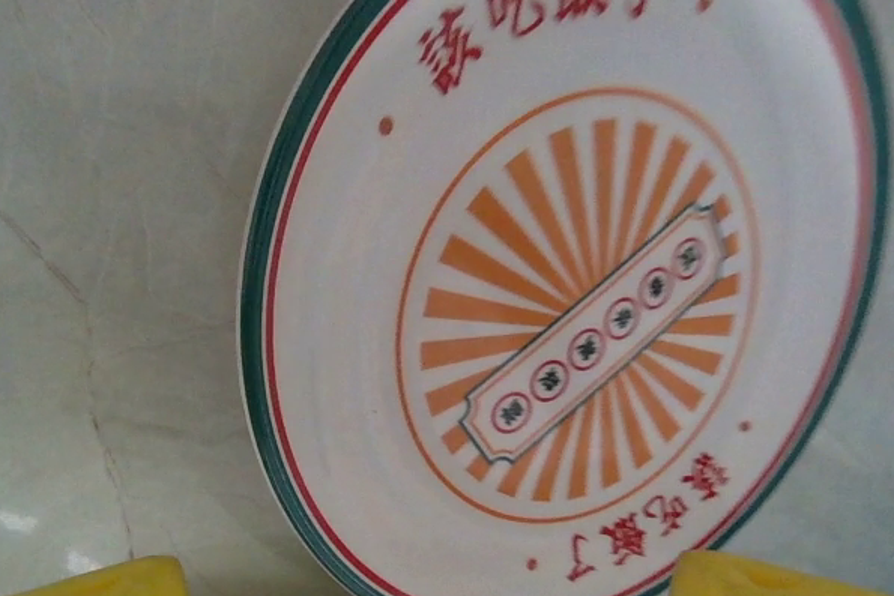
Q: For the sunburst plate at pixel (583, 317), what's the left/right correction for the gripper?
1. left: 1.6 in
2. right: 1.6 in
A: 2.
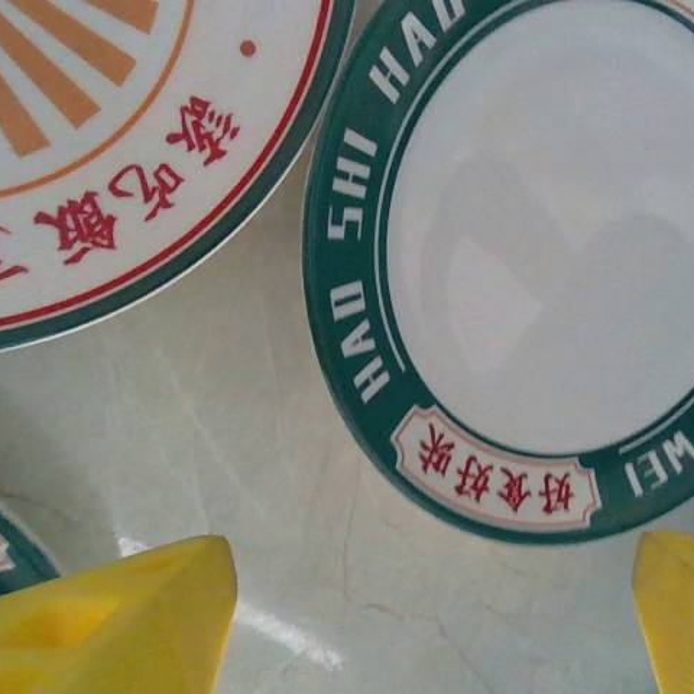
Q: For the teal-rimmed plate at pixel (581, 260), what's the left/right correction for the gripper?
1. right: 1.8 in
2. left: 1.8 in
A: 1.
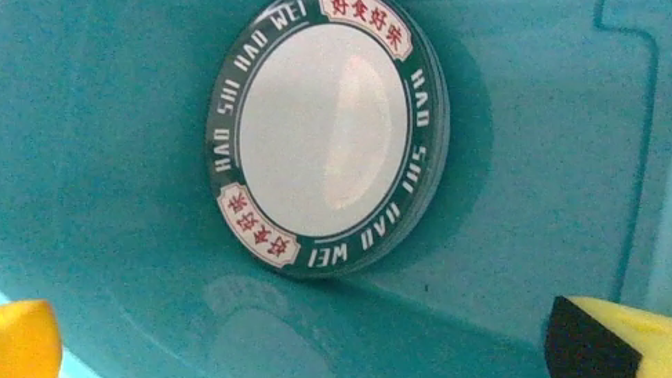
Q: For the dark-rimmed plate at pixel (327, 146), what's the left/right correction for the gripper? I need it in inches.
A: right: 0.7 in
